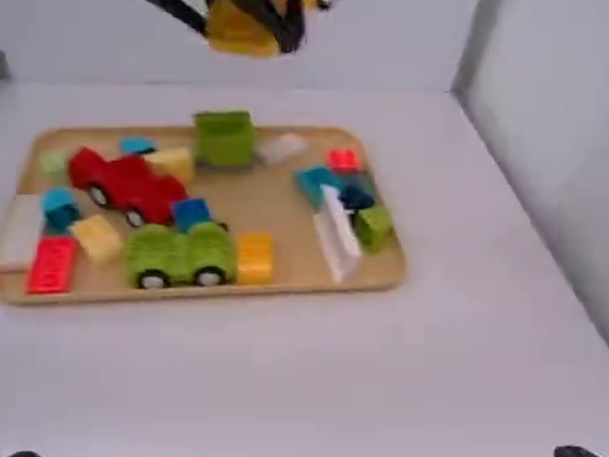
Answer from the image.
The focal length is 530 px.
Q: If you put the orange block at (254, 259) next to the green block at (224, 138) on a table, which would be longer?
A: The green block.
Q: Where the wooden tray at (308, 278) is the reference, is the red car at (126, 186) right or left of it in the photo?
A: Left.
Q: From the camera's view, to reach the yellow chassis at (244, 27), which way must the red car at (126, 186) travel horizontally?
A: Right.
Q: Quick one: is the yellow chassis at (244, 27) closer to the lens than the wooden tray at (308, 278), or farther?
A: Closer.
